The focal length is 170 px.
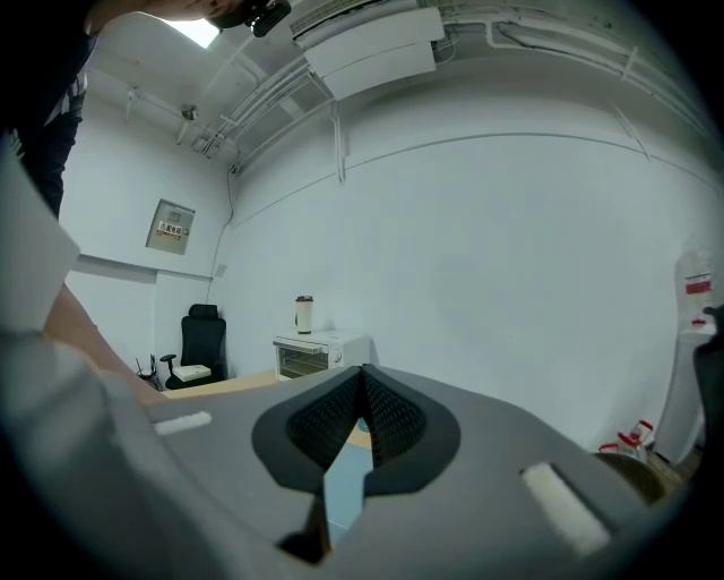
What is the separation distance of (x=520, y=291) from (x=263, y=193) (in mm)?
2275

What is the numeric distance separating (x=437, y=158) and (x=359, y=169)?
1.709 ft

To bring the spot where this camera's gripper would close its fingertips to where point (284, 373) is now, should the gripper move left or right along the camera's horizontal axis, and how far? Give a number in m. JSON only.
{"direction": "left", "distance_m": 0.383}

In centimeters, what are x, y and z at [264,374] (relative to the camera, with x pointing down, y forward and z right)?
(53.9, 86.6, -58.0)

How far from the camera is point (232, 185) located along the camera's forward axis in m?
1.86

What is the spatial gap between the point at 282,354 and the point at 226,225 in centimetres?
201.3

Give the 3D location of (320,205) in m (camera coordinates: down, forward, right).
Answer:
(-0.563, 1.162, -0.300)

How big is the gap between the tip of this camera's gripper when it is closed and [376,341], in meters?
0.80

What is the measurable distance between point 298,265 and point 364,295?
56.6 cm

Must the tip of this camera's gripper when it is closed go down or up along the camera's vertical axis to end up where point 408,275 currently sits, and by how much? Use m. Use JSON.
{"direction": "up", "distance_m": 0.091}

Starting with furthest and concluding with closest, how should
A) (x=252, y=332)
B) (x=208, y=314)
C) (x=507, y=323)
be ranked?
(x=208, y=314)
(x=252, y=332)
(x=507, y=323)

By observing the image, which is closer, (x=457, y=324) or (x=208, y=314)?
(x=457, y=324)

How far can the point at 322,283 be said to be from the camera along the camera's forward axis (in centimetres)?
105.6

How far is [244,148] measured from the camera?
63.90 inches

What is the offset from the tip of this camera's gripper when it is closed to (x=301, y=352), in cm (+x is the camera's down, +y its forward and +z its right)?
(27.3, 64.2, -27.8)

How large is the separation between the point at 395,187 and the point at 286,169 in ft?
4.04

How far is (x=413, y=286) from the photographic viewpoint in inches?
32.27

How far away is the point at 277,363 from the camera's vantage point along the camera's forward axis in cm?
78.3

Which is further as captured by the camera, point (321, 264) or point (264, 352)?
point (264, 352)

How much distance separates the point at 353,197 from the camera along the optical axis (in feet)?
3.44

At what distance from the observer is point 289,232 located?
127.4 cm

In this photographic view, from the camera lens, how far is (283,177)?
145.2cm

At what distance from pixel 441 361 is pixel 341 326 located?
0.56 m

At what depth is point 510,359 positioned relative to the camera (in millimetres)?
581

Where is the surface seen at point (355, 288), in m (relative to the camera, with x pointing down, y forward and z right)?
(0.027, 0.953, -0.036)

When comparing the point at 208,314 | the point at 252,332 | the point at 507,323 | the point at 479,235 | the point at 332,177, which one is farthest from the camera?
the point at 208,314

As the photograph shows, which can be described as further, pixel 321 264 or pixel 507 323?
pixel 321 264
